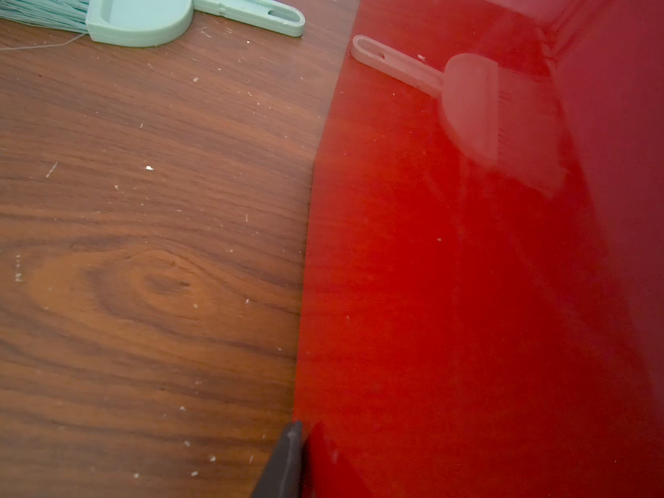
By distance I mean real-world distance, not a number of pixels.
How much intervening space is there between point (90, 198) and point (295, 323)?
119 millimetres

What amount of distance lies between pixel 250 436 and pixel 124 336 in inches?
2.77

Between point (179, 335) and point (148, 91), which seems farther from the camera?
point (148, 91)

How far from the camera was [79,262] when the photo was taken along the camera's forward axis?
0.128 metres

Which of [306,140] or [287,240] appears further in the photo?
[306,140]

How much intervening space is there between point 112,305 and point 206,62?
0.537ft

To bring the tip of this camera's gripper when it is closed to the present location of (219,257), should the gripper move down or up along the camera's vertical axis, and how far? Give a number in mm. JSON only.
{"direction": "up", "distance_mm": 51}

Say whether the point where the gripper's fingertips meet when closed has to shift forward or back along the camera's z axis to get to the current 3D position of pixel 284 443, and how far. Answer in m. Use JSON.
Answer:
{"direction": "back", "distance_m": 0.024}

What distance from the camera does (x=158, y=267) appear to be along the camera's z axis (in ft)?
0.450

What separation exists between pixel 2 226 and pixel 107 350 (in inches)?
2.81

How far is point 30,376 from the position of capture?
10.6 cm

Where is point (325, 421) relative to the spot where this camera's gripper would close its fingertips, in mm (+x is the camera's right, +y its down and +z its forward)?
(-2, 17, 30)

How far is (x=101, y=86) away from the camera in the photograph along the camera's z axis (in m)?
0.167

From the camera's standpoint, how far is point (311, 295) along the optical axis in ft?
0.500

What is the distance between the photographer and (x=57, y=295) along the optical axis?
120 millimetres

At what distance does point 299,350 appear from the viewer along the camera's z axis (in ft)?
0.464

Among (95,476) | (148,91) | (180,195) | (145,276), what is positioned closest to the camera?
(95,476)

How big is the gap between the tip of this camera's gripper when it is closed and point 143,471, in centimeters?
8.1

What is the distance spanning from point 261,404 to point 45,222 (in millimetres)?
129

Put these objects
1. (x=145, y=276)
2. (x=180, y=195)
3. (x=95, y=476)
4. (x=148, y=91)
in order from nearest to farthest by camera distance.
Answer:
(x=95, y=476) < (x=145, y=276) < (x=180, y=195) < (x=148, y=91)

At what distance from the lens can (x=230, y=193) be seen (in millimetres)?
166

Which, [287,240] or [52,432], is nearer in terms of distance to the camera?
[52,432]

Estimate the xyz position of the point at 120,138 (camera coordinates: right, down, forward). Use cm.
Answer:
(-11.8, -5.7, 15.8)

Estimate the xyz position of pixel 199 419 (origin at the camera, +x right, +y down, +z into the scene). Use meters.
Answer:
(-0.058, 0.070, 0.118)

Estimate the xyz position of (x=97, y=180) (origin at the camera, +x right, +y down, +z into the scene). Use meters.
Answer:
(-0.121, -0.033, 0.145)

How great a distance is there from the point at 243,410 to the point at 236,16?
25.6cm

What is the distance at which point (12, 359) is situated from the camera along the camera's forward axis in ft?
0.350
